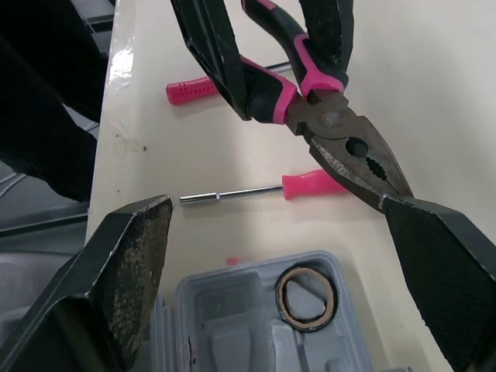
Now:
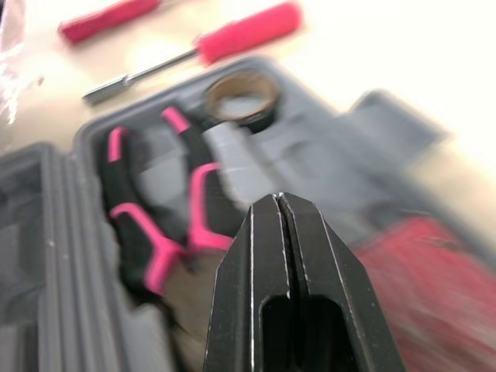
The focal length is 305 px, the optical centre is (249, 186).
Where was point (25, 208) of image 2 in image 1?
hidden
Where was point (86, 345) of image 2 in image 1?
out of view
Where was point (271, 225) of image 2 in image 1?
out of view
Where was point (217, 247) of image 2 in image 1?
out of view
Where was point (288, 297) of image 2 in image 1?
on the gripper
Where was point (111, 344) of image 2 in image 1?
out of view
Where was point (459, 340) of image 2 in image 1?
out of view
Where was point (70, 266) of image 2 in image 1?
out of view
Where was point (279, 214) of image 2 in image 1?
out of view
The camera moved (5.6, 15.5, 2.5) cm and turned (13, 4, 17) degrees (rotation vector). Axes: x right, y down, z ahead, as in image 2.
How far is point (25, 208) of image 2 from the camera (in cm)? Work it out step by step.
Same point in image 1: hidden, so can't triangulate
Depth: about 15.1 cm
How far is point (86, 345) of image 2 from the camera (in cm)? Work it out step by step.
Same point in image 1: out of view, so can't triangulate
Depth: about 9.7 cm
